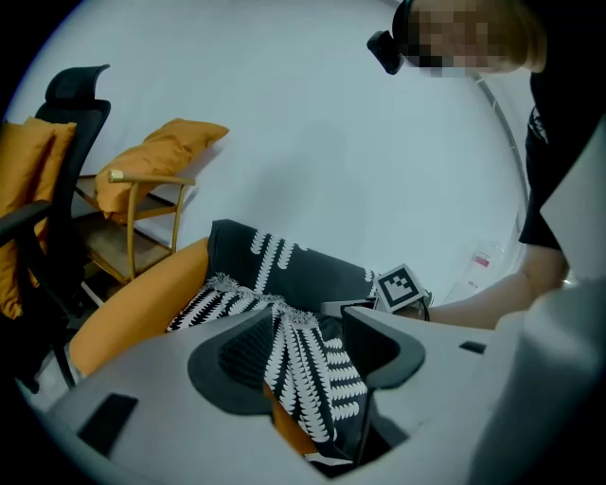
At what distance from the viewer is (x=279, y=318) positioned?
1.746 ft

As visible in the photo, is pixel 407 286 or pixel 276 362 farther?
pixel 276 362

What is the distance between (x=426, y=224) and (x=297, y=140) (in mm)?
844

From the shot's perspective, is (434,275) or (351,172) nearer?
(351,172)

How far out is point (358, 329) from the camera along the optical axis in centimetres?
8.5

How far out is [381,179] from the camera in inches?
23.81

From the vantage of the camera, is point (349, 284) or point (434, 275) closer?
point (349, 284)

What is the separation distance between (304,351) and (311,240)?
457 millimetres

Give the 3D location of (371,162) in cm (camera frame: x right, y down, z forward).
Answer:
(30.7, -35.9, 57.7)

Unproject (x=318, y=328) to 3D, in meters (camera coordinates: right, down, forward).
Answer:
(0.059, 0.379, 0.555)

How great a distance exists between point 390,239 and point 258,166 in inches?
29.27

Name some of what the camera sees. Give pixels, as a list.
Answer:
- blanket (303, 365)

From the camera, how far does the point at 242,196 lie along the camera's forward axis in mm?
579

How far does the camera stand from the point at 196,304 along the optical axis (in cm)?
42.9

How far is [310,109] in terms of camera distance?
484mm

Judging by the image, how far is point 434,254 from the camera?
777 millimetres

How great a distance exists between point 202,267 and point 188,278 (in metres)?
0.09

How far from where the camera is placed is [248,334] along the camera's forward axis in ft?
0.25
